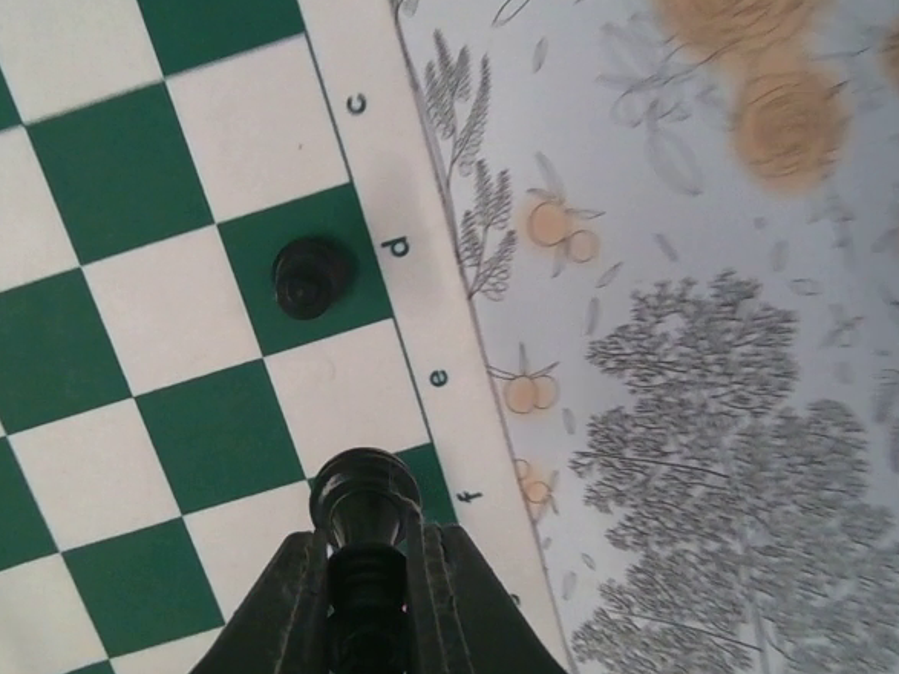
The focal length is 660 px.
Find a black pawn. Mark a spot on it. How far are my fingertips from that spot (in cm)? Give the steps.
Where the fingertips would meet: at (377, 566), depth ≈ 9.5 cm
Black pawn: at (314, 264), depth ≈ 16.2 cm
Ahead = object depth - fingertip depth = 16.2 - 9.5 = 6.7 cm
Right of the fingertips ≈ -1.4 cm
Down from the fingertips ≈ -5.1 cm
Total distance = sqrt(ahead^2 + right^2 + down^2) = sqrt(6.7^2 + (-1.4)^2 + (-5.1)^2) = 8.5 cm
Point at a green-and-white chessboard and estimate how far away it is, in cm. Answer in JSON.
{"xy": [34, 141], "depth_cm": 16.3}
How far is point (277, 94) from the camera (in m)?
0.164
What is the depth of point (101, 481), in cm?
18.3
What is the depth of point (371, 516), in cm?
10.7
